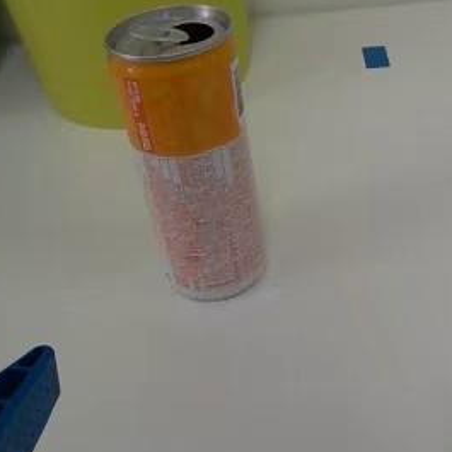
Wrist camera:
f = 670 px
the orange drink can physical width: 1.9 inches
the orange drink can length estimate: 5.3 inches
the orange drink can depth from viewpoint: 10.1 inches
